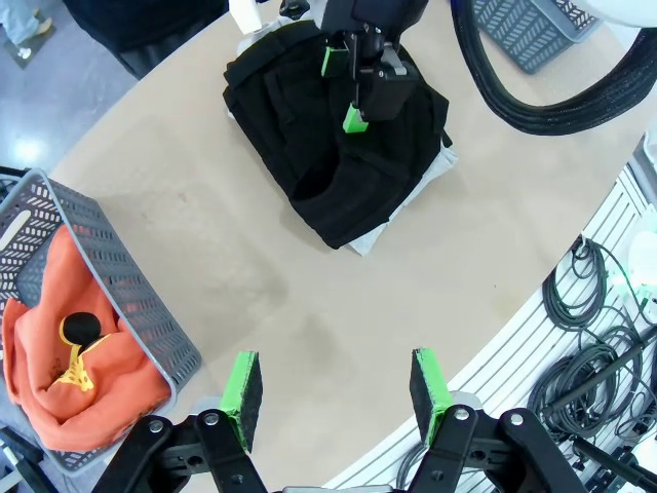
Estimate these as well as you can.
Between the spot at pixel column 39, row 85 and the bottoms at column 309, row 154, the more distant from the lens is the spot at pixel column 39, row 85.
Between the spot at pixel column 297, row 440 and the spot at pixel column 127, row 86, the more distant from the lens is the spot at pixel column 127, row 86.
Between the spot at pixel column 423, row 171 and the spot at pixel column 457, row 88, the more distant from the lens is the spot at pixel column 457, row 88.
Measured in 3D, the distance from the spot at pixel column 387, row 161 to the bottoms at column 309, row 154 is 8.5 centimeters.
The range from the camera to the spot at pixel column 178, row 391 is 32.1 centimeters.
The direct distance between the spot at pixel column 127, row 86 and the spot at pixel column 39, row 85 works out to 58.1 centimeters.
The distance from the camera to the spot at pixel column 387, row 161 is 33.6 centimeters.
